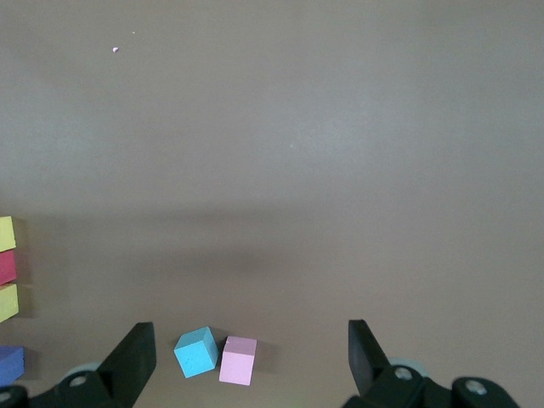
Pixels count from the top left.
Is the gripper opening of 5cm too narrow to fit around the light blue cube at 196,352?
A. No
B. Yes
B
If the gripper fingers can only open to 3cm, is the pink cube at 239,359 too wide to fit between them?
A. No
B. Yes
B
